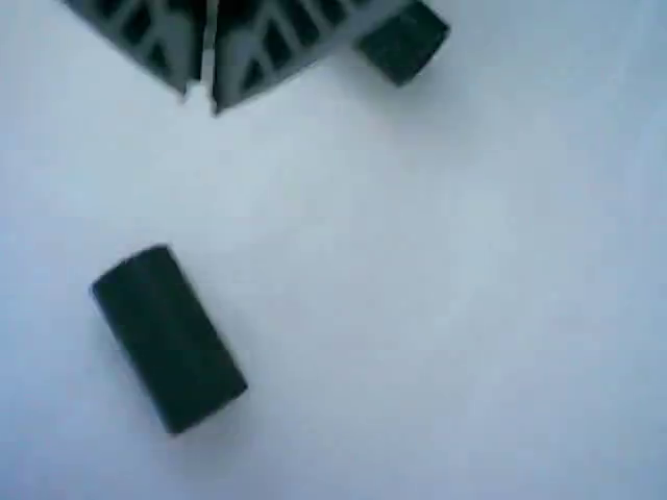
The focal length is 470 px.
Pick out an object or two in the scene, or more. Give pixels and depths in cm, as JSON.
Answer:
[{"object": "black sleeve", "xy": [166, 339], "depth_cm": 21.9}]

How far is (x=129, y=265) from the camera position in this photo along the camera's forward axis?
0.719 ft

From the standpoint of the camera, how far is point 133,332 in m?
0.22

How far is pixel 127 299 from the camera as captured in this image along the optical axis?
0.22 metres

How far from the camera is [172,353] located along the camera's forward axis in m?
0.22

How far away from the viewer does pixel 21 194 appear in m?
0.24

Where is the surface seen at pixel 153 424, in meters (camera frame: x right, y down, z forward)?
(-0.096, 0.101, 0.263)

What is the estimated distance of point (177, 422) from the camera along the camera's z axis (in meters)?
0.22

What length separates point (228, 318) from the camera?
0.849 feet

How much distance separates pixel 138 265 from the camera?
220 mm

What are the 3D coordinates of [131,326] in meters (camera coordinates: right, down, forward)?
(-0.091, 0.039, 0.220)
